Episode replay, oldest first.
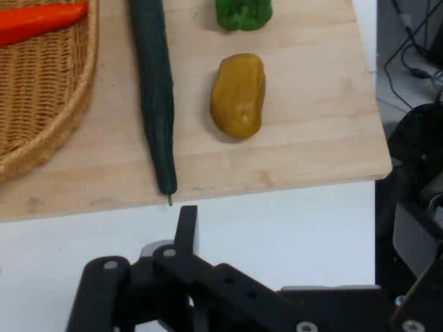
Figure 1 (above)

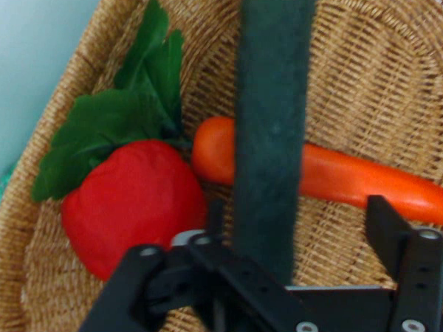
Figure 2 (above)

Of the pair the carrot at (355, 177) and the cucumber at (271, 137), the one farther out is the carrot.
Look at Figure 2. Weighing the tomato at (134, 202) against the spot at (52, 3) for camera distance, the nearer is the tomato at (134, 202).
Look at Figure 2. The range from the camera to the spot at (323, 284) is 0.270 m.
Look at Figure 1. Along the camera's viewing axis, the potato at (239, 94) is 0.453 m out.
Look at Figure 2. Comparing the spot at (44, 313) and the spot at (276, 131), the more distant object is the spot at (44, 313).
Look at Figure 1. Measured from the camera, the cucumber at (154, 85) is 0.474 m away.
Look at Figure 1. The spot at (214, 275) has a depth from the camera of 0.118 m.
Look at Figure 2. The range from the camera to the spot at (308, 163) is 0.256 m.
